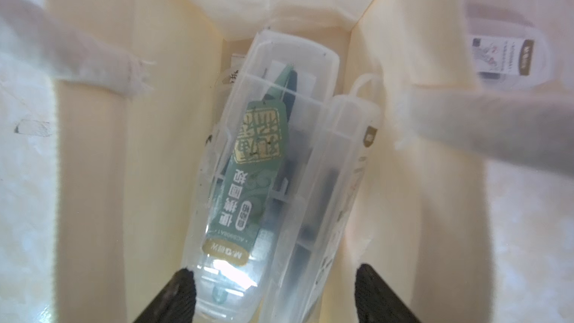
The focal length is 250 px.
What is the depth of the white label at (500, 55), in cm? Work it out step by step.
True size ≈ 2.6 cm
Opposite edges: (499, 73), (502, 37)
Size in pixels = √((502 - 499)² + (73 - 37)²) = 36 px
Distance from the camera = focal length × true size / size in pixels = 250 × 2.6 / 36 = 18.1 cm
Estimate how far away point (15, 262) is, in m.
0.221
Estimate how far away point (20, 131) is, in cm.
21.3
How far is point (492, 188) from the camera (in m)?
0.207
